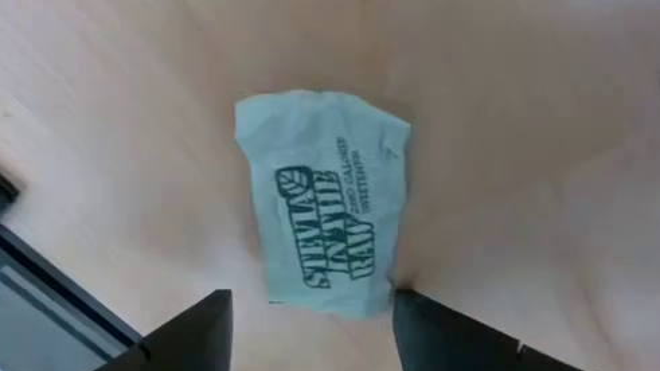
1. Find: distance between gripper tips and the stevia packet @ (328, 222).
From the end effector fingertips to the stevia packet @ (328, 222) it is 30mm.
